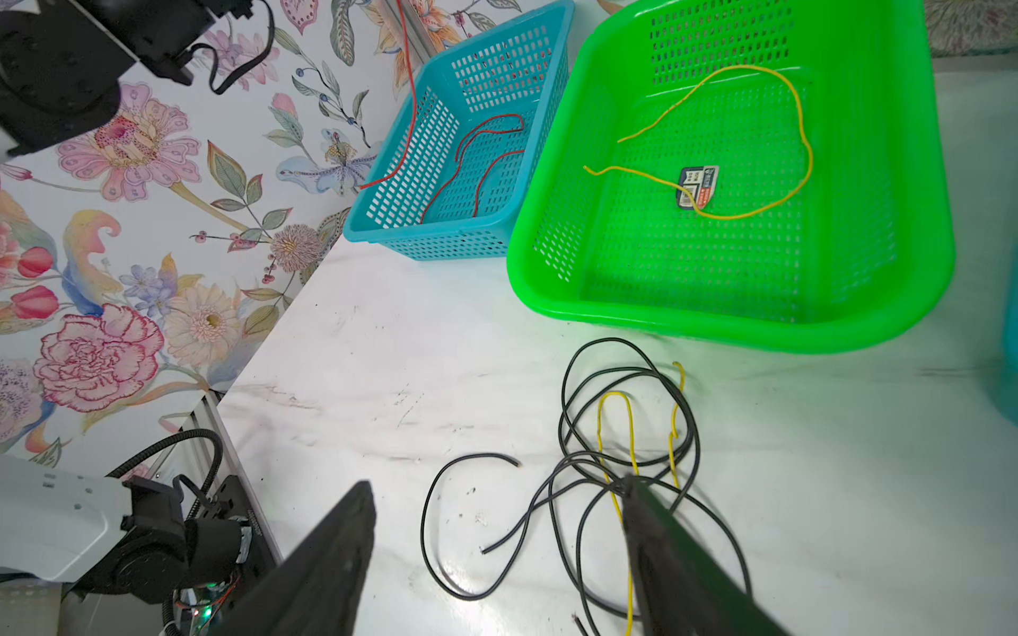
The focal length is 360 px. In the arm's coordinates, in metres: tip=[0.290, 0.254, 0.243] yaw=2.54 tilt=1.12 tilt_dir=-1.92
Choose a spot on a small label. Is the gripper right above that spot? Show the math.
Small label: pixel (698, 179)
Going straight down, the gripper lands at: (635, 545)
Offset right in the picture ≈ 0.125 m
Offset up in the picture ≈ 0.299 m
Picture right, in the arm's axes = (cos(yaw), sin(yaw)) = (cos(2.54), sin(2.54)) = (-0.824, 0.566)
Picture up, in the arm's axes = (-sin(yaw), cos(yaw)) = (-0.566, -0.824)
Move = offset right · picture right + offset up · picture up = 0.125 · (-0.824, 0.566) + 0.299 · (-0.566, -0.824) = (-0.272, -0.176) m
Target = tip + move = (0.290, 0.254) + (-0.272, -0.176) = (0.018, 0.078) m
Distance to move = √((-0.272)² + (-0.176)²) = 0.324 m
Lined up (within 0.02 m)? 0.324 ≥ 0.02, so no
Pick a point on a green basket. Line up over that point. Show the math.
Green basket: pixel (818, 276)
Going straight down, the gripper lands at: (635, 545)
Offset right in the picture ≈ 0.173 m
Offset up in the picture ≈ 0.165 m
Picture right, in the arm's axes = (cos(yaw), sin(yaw)) = (cos(2.54), sin(2.54)) = (-0.824, 0.566)
Picture up, in the arm's axes = (-sin(yaw), cos(yaw)) = (-0.566, -0.824)
Move = offset right · picture right + offset up · picture up = 0.173 · (-0.824, 0.566) + 0.165 · (-0.566, -0.824) = (-0.236, -0.038) m
Target = tip + move = (0.290, 0.254) + (-0.236, -0.038) = (0.054, 0.216) m
Distance to move = √((-0.236)² + (-0.038)²) = 0.239 m
Lined up before the move (within 0.02 m)? 0.239 ≥ 0.02, so no
